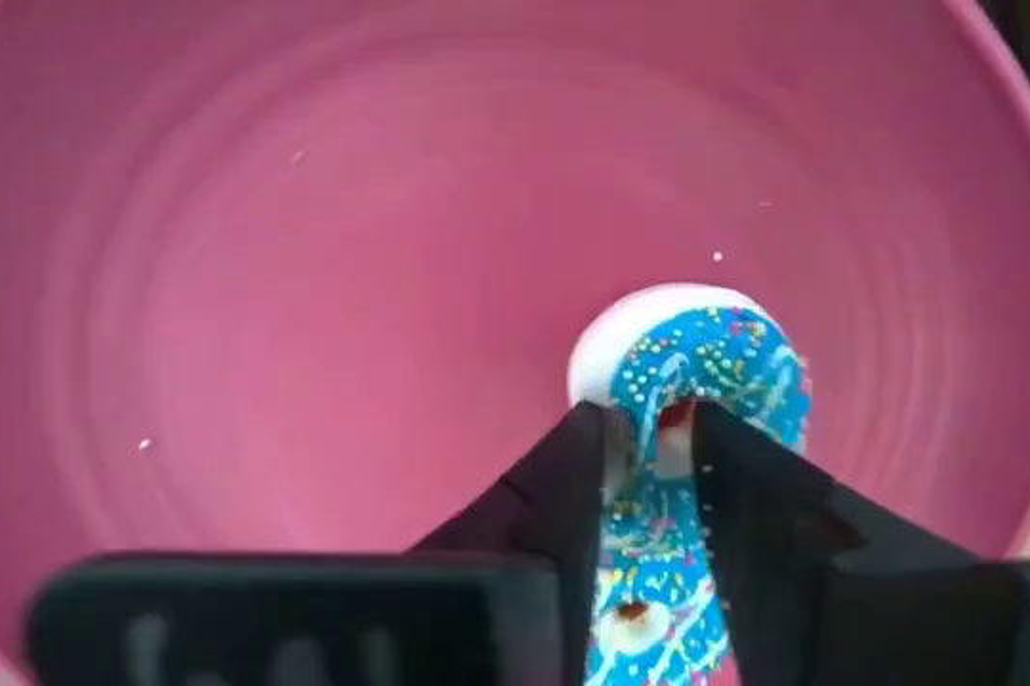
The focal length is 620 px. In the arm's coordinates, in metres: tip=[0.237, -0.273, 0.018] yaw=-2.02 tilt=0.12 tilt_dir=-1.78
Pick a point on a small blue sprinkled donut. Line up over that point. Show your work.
Small blue sprinkled donut: pixel (689, 412)
Where the gripper would land: (640, 445)
Gap right in the picture ≈ 0.007 m
Gap up in the picture ≈ 0.008 m
Picture right, in the arm's axes = (cos(yaw), sin(yaw)) = (cos(-2.02), sin(-2.02)) = (-0.434, -0.901)
Picture up, in the arm's axes = (-sin(yaw), cos(yaw)) = (0.901, -0.434)
Move = gap right × picture right + gap up × picture up = 0.007 × (-0.434, -0.901) + 0.008 × (0.901, -0.434) = (0.004, -0.010) m
Target = tip + move = (0.237, -0.273) + (0.004, -0.010) = (0.241, -0.283) m
Distance to move = √(0.004² + (-0.010)²) = 0.011 m
Lined up before moving (within 0.02 m)? 0.011 < 0.02, so yes
